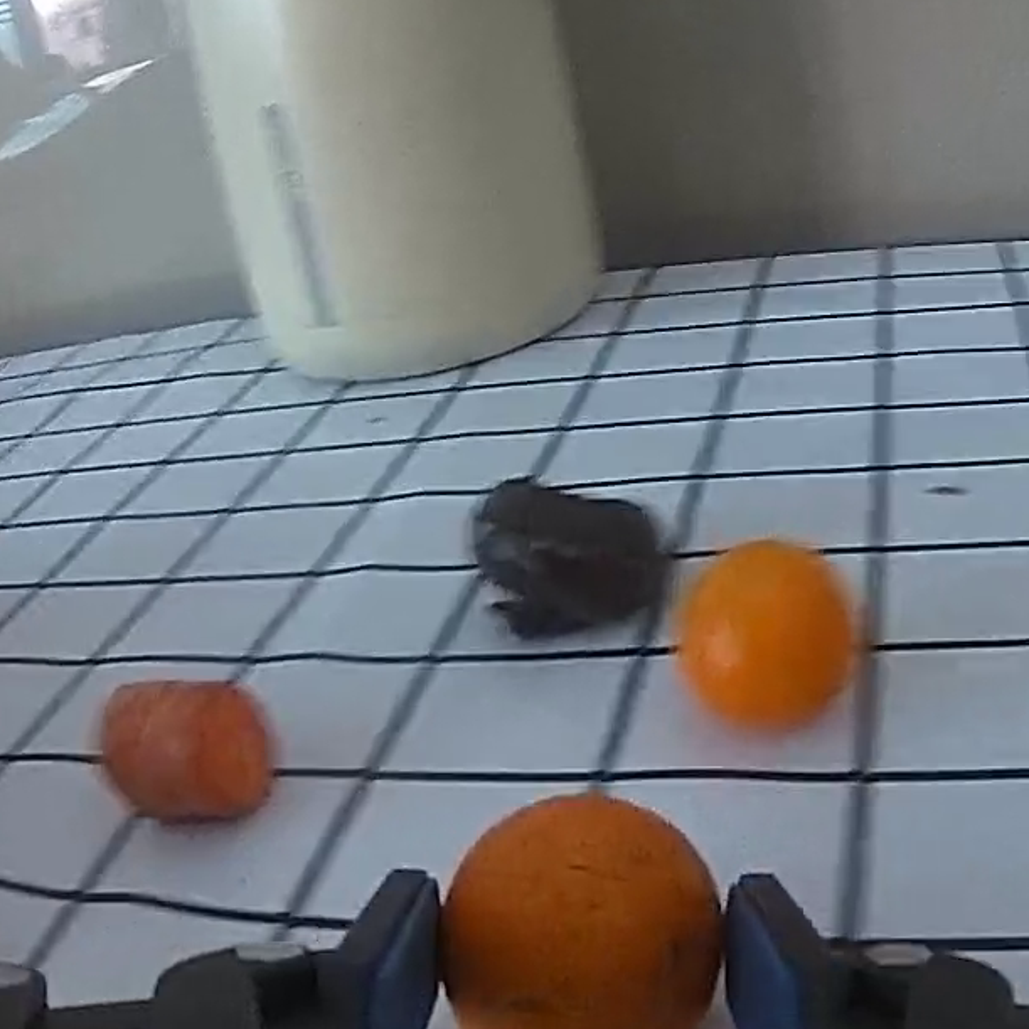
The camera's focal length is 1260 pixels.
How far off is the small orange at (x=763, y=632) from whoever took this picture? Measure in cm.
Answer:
21.8
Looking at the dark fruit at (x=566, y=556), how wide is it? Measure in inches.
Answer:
1.5
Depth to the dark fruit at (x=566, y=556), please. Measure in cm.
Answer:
25.7
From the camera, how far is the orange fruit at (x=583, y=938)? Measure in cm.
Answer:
12.9
